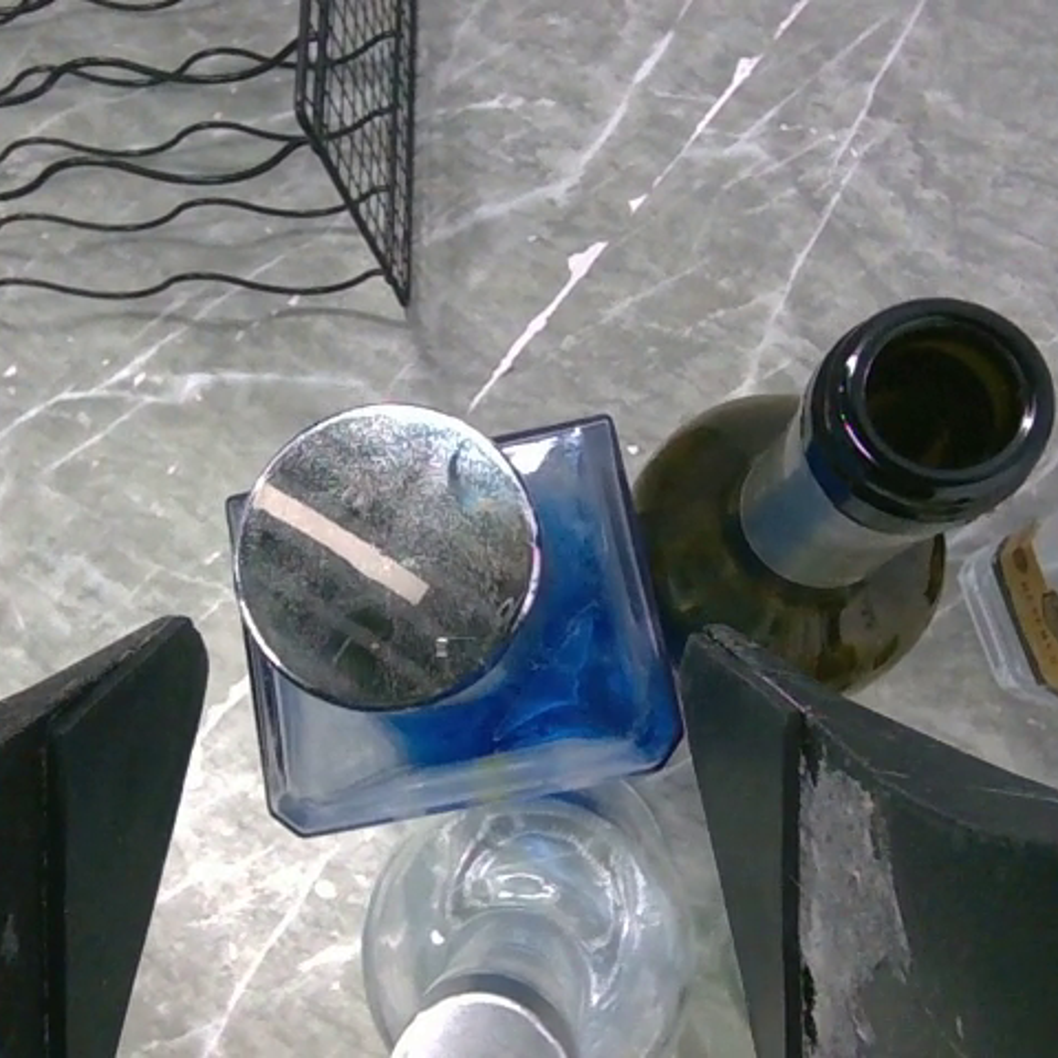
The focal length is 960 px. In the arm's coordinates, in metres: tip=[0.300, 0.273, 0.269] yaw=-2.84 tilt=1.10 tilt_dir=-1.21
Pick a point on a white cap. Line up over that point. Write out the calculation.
White cap: pixel (490, 1015)
Where the gripper would land: (441, 644)
Error right in the image ~ 0.005 m
Error up in the image ~ -0.061 m
Image right, in the arm's axes = (cos(yaw), sin(yaw)) = (cos(-2.84), sin(-2.84)) = (-0.955, -0.297)
Image up, in the arm's axes = (-sin(yaw), cos(yaw)) = (0.297, -0.955)
Move = error right * image right + error up * image up = 0.005 * (-0.955, -0.297) + (-0.061) * (0.297, -0.955) = (-0.023, 0.057) m
New position = tip + move = (0.300, 0.273) + (-0.023, 0.057) = (0.277, 0.330) m
Distance to move = sqrt((-0.023)**2 + 0.057**2) = 0.061 m
Already lined up (within 0.02 m)? 0.061 >= 0.02, so no
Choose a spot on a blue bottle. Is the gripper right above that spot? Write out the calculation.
Blue bottle: pixel (457, 660)
Where the gripper would land: (441, 644)
Error right in the image ~ 0.010 m
Error up in the image ~ -0.007 m
Image right, in the arm's axes = (cos(yaw), sin(yaw)) = (cos(-2.84), sin(-2.84)) = (-0.955, -0.297)
Image up, in the arm's axes = (-sin(yaw), cos(yaw)) = (0.297, -0.955)
Move = error right * image right + error up * image up = 0.010 * (-0.955, -0.297) + (-0.007) * (0.297, -0.955) = (-0.012, 0.004) m
New position = tip + move = (0.300, 0.273) + (-0.012, 0.004) = (0.288, 0.277) m
Distance to move = sqrt((-0.012)**2 + 0.004**2) = 0.013 m
Lined up (within 0.02 m)? 0.013 < 0.02, so yes
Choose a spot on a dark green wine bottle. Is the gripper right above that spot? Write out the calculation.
Dark green wine bottle: pixel (807, 490)
Where the gripper would land: (441, 644)
Error right in the image ~ 0.054 m
Error up in the image ~ 0.020 m
Image right, in the arm's axes = (cos(yaw), sin(yaw)) = (cos(-2.84), sin(-2.84)) = (-0.955, -0.297)
Image up, in the arm's axes = (-sin(yaw), cos(yaw)) = (0.297, -0.955)
Move = error right * image right + error up * image up = 0.054 * (-0.955, -0.297) + 0.020 * (0.297, -0.955) = (-0.046, -0.035) m
New position = tip + move = (0.300, 0.273) + (-0.046, -0.035) = (0.254, 0.238) m
Distance to move = sqrt((-0.046)**2 + (-0.035)**2) = 0.058 m
Lined up (within 0.02 m)? 0.058 >= 0.02, so no
